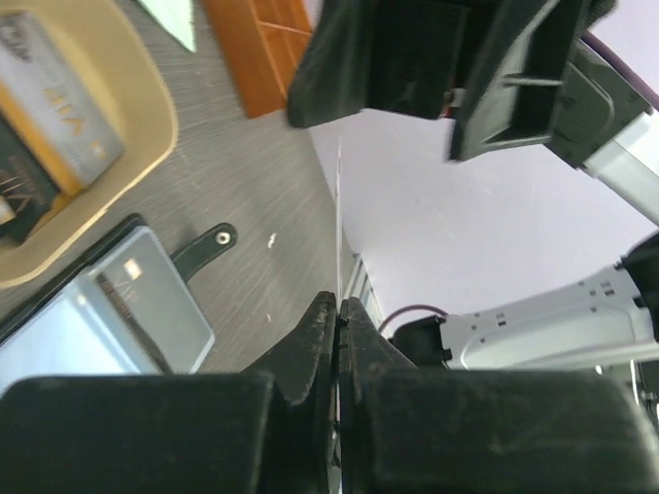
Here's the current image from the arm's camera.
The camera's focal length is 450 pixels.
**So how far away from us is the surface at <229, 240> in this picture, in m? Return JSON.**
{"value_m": 0.342}

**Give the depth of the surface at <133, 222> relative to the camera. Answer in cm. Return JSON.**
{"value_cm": 28.3}

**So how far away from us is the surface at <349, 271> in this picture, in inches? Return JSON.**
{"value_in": 29.0}

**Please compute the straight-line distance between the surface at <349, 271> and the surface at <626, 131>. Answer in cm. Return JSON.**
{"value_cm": 49.6}

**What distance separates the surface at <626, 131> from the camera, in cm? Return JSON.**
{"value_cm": 28.0}

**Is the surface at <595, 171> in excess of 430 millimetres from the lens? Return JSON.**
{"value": false}

